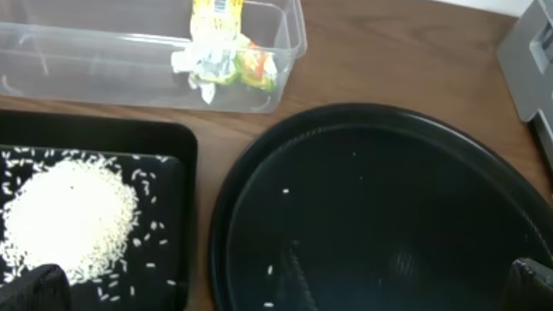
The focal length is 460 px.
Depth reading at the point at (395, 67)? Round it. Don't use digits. Sixty centimetres.
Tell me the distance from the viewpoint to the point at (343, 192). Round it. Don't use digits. Forty-six centimetres.
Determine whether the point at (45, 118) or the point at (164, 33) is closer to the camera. The point at (45, 118).
